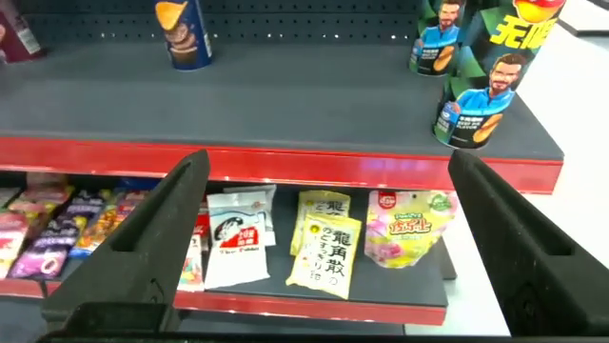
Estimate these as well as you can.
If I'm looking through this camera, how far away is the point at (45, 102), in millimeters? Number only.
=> 430
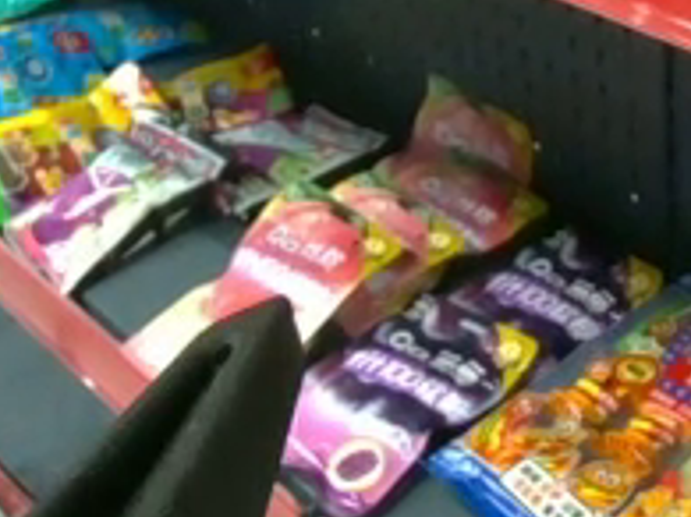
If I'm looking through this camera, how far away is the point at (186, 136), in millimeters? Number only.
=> 915
